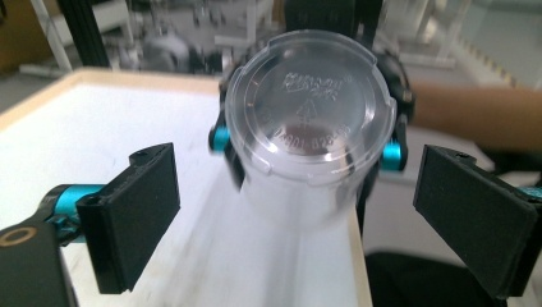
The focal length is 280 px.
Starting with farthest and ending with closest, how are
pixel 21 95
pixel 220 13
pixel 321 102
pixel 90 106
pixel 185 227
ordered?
pixel 220 13, pixel 21 95, pixel 90 106, pixel 185 227, pixel 321 102

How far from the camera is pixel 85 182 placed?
1.123 feet

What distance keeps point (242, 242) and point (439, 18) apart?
10.819ft

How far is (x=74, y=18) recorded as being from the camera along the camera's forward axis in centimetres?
111.4

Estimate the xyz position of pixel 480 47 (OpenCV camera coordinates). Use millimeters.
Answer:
(2307, -1167, 3041)

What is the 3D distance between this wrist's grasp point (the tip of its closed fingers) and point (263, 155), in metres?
0.019

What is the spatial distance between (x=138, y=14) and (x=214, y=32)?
31.16 inches

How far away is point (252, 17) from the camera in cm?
247.0

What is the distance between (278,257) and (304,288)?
1.53 inches

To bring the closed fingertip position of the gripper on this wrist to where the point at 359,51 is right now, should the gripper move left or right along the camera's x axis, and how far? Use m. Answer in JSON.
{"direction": "right", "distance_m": 0.028}

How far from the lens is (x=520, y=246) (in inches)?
2.49

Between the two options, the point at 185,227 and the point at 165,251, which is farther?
the point at 185,227

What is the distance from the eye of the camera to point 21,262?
0.171 ft

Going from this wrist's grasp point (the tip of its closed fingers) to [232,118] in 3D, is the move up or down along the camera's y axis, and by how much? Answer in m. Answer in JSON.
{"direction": "up", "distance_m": 0.024}

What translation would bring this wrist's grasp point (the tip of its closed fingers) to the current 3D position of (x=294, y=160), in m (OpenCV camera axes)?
(0.001, -0.004, 0.010)

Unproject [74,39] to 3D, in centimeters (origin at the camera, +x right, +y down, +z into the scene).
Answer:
(-83.2, -48.5, 116.5)

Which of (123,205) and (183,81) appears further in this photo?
(183,81)

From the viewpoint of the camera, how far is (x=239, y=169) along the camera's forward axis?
148mm

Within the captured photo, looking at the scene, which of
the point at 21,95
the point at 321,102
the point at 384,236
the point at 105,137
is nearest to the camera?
the point at 321,102

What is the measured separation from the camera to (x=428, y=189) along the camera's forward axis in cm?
9.4

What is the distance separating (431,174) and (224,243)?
9.26 inches

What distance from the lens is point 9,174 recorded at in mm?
345

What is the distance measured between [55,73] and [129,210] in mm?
2444

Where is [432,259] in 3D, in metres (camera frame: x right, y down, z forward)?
(0.256, 0.167, 0.437)

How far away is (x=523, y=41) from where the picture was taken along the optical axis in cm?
294.2

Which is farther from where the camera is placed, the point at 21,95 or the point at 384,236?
the point at 21,95

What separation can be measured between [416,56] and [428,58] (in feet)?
0.411
